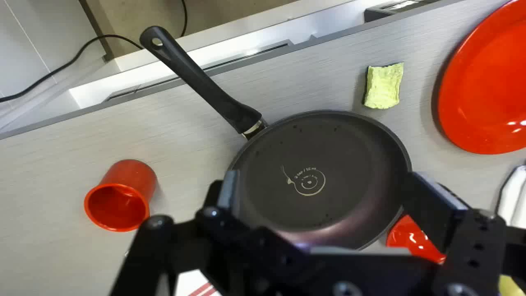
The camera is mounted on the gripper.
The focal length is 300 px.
Quick one: is the sponge at column 384, row 76 under 3 cm wide?
no

What distance separates the red plate at column 483, row 89 from the camera? A rough figure will do. Tell me briefly.
The camera is 47 cm from the red plate at column 483, row 89.

